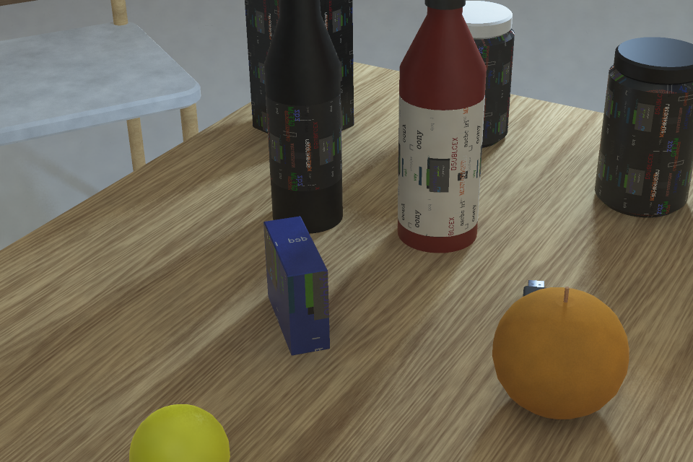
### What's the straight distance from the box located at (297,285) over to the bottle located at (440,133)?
17cm

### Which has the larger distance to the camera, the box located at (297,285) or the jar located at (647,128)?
the jar

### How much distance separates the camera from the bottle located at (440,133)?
78cm

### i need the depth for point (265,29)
97cm

